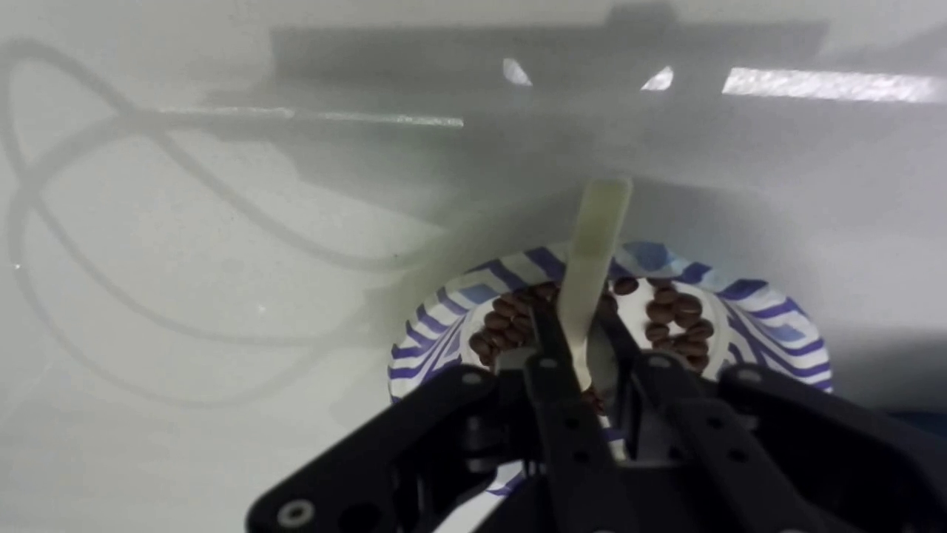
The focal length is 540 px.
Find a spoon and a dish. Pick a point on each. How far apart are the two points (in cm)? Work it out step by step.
Spoon: at (601, 222), depth ≈ 14.4 cm
Dish: at (772, 303), depth ≈ 16.0 cm
Offset in the image plane ≈ 5.9 cm
Depth offset = 16.0 - 14.4 = 1.6 cm
Straight-line distance = √(offset in the image plane² + depth offset²) = √(5.9² + 1.6²) = 6.1 cm
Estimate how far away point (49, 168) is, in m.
0.188
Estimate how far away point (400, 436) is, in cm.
10.1
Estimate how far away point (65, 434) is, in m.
0.311
